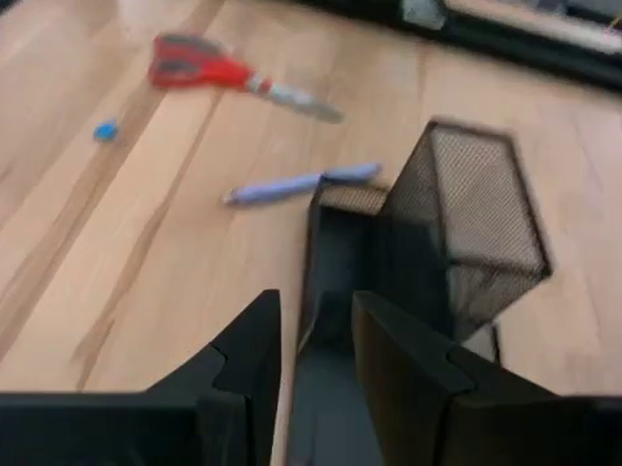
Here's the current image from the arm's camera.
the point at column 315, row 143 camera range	369 mm
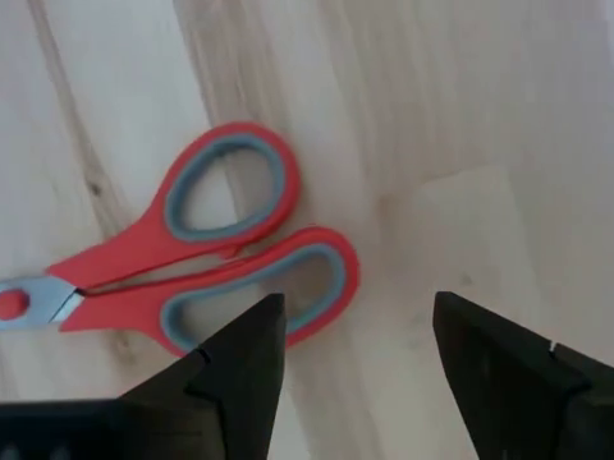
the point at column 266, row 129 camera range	127 mm
